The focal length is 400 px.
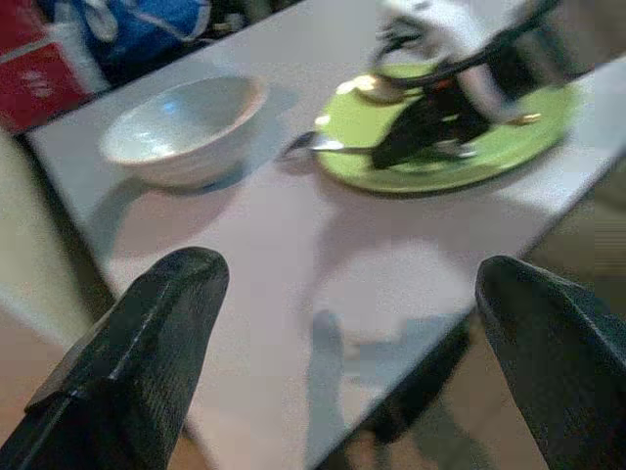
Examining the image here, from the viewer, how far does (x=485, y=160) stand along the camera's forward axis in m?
0.315

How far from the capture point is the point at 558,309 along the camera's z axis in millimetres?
70

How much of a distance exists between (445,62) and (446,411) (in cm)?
78.7

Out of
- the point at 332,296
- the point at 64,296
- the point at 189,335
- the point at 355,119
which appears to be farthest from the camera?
the point at 355,119

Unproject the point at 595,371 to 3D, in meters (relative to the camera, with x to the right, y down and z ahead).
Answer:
(0.043, 0.021, 0.061)

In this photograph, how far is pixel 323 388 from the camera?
0.717ft

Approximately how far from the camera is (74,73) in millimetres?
675

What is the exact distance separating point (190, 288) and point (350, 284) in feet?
0.644

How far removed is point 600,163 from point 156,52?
2.578ft

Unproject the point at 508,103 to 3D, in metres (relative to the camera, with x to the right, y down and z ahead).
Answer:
(0.124, -0.086, 0.258)

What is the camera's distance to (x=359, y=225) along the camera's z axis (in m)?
0.302

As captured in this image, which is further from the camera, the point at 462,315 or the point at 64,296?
the point at 64,296

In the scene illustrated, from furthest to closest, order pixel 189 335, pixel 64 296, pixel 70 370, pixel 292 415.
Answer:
pixel 64 296
pixel 292 415
pixel 189 335
pixel 70 370

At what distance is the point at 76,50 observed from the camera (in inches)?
26.49

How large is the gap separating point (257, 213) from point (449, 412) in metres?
0.722

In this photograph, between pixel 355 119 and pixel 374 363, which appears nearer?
pixel 374 363

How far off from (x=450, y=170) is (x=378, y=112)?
0.122m

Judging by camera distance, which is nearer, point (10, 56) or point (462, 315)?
point (462, 315)

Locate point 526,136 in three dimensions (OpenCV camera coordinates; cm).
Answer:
(17.0, -8.0, 32.1)

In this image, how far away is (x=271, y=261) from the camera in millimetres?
297

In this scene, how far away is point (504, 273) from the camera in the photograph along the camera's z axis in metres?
0.089

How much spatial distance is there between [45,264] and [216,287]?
338 mm

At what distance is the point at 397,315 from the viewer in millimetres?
241
